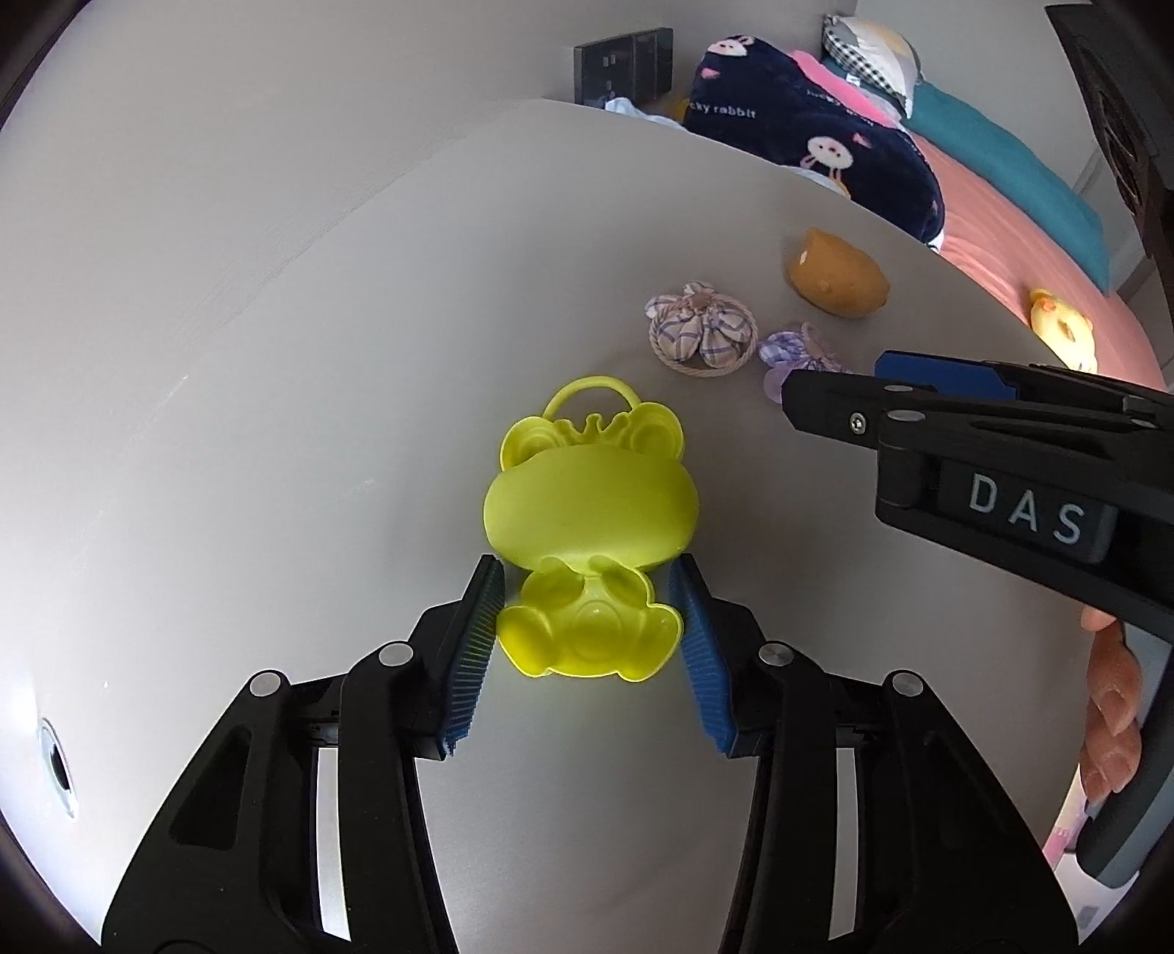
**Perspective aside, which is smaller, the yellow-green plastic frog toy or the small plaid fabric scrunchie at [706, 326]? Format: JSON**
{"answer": "small plaid fabric scrunchie"}

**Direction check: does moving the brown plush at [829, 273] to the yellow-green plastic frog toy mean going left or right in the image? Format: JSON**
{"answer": "left"}

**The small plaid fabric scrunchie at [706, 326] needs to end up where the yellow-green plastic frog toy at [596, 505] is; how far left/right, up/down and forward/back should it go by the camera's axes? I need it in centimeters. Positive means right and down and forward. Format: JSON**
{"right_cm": -3.9, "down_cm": 5.8, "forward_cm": -4.3}

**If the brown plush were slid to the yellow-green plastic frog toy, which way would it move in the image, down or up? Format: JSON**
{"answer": "down"}

